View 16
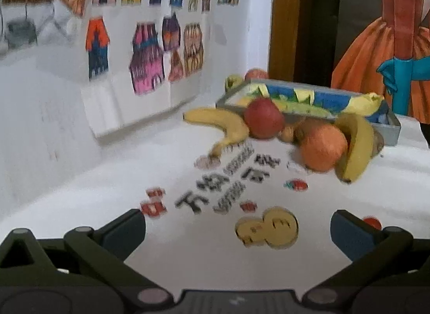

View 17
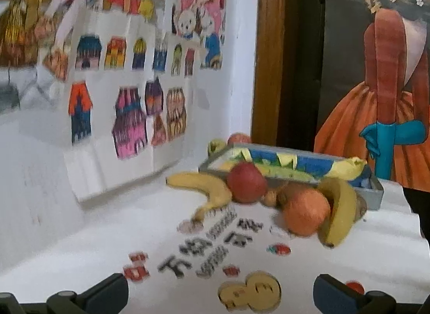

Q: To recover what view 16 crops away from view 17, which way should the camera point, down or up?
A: Up
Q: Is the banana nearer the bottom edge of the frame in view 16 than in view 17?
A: No
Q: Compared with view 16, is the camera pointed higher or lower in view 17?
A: Higher
